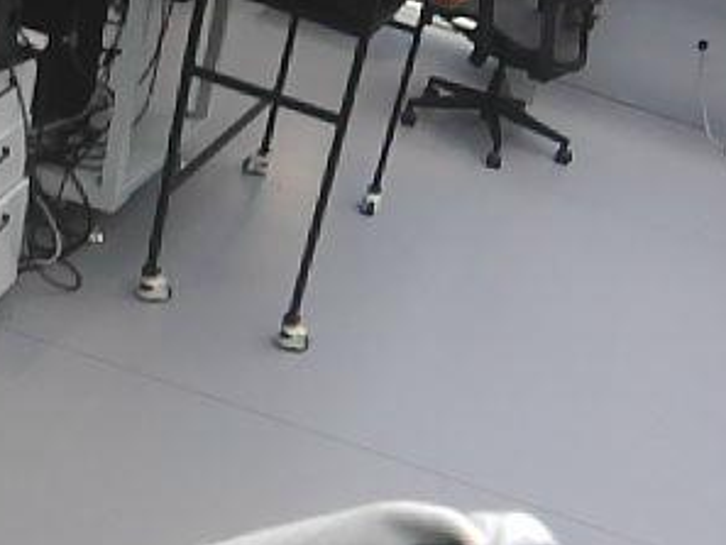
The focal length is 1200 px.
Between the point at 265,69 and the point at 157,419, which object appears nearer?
the point at 157,419

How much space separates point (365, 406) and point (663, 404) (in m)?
0.765

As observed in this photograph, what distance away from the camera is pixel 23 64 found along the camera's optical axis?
239.3 cm

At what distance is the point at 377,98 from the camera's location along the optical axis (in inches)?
157.27

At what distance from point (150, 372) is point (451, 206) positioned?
1303mm

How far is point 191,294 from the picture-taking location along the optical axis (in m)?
2.843

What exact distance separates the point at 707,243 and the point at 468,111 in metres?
0.955

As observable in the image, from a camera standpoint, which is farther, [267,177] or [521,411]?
[267,177]

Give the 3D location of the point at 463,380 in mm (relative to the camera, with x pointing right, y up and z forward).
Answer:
(229, -246, 2744)

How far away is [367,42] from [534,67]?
1.188 m

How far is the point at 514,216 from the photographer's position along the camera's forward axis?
3.600 meters

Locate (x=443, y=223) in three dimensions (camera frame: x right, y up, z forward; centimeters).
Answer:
(23.1, 14.0, 345.5)

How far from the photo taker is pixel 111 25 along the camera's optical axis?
2.843 meters

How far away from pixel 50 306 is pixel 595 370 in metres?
1.271

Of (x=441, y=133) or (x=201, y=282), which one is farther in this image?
(x=441, y=133)

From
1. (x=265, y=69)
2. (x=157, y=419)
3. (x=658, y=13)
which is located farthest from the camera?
(x=658, y=13)

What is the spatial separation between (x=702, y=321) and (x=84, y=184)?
1.664 meters

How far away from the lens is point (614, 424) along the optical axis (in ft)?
8.906

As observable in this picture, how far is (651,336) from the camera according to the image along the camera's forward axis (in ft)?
10.285

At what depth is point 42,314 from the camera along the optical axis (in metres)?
2.649

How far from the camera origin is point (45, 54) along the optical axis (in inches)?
107.93

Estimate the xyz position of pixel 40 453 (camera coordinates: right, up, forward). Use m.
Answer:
(-0.580, -0.329, 2.245)

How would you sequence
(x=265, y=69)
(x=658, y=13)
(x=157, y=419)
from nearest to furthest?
(x=157, y=419), (x=265, y=69), (x=658, y=13)
